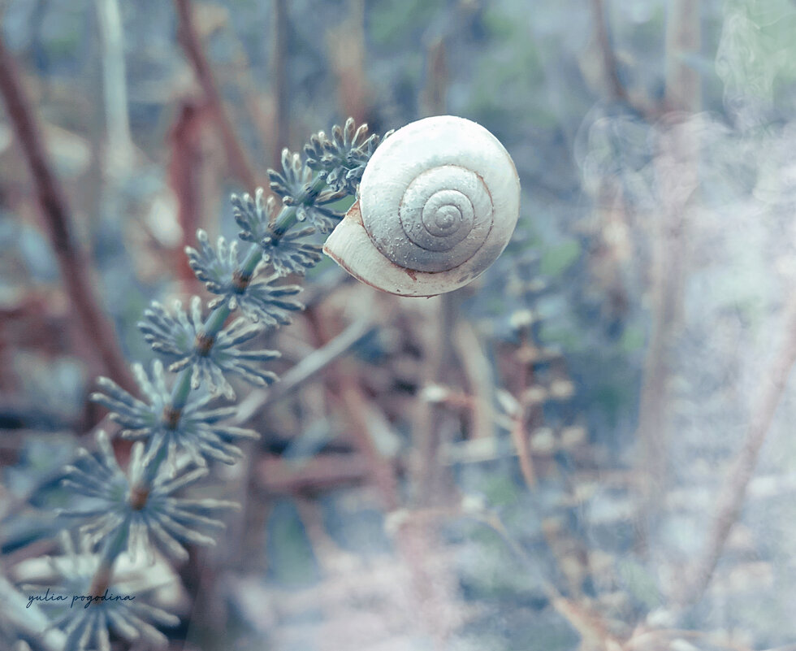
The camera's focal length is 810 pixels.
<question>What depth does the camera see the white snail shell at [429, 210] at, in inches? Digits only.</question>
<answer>2.6</answer>
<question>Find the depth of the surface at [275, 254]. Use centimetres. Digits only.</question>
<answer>6.9</answer>
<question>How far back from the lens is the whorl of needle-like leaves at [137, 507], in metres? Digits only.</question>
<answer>0.081</answer>
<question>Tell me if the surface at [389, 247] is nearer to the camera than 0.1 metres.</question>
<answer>Yes.</answer>
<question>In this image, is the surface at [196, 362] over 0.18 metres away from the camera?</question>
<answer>No.</answer>
